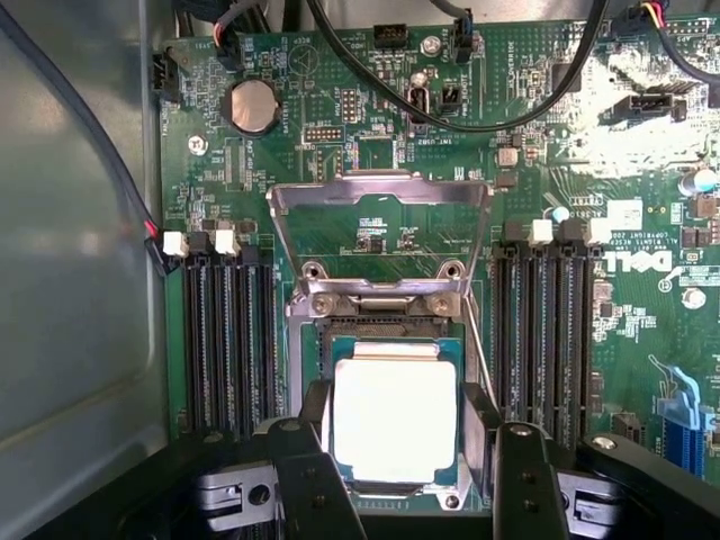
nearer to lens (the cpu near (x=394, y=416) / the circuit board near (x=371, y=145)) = the cpu
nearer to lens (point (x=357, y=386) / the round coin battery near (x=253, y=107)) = point (x=357, y=386)
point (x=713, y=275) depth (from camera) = 17.0 centimetres
